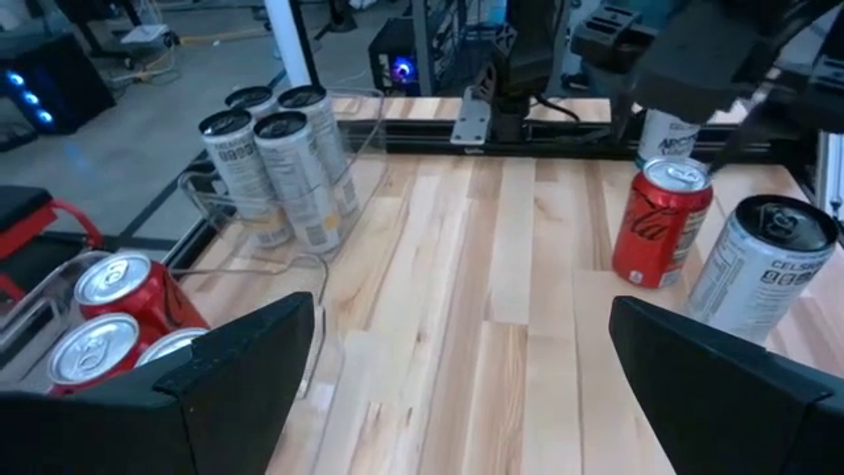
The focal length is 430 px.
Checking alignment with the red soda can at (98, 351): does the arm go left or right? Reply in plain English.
Going by the photo, left.
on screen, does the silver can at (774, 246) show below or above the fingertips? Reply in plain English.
The silver can at (774, 246) appears above the fingertips in the camera image.
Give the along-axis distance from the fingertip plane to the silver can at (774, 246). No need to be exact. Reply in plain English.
The silver can at (774, 246) is 0.15 metres ahead.
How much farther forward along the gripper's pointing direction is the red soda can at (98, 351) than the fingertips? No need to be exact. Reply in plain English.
0.14 metres in the pointing direction.
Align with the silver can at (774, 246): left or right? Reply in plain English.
That's right.
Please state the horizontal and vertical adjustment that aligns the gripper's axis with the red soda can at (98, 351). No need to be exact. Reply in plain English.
The gripper should go 0.23 metres left and 0.11 metres down.
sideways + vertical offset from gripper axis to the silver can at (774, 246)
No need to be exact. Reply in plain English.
In the end effector's frame, pointing the fingers straight at the silver can at (774, 246) calls for a shift of 0.20 metres right and 0.04 metres down.
